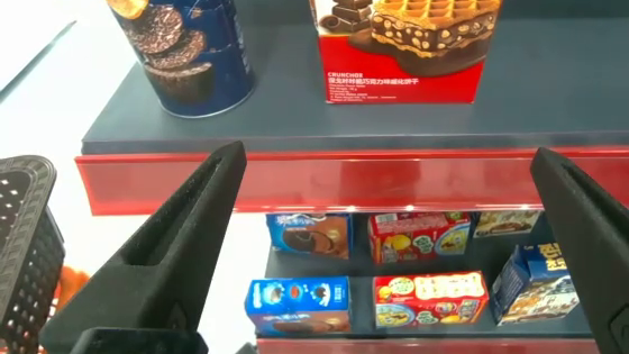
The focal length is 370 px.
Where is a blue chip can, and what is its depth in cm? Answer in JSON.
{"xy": [173, 6], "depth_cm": 18.2}
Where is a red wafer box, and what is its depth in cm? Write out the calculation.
Pixel: (430, 298)
Endpoints: (375, 302), (488, 296)
Apparent span = sqrt((488 - 375)^2 + (302 - 296)^2) = 113 px
Actual span: about 15.1 cm
Distance = focal length * actual span / apparent span = 370 * 15.1 / 113 = 49.4 cm
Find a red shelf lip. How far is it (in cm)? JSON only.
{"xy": [328, 350], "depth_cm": 52.3}
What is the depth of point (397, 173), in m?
0.210
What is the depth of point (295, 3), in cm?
31.4
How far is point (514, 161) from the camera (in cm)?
20.4
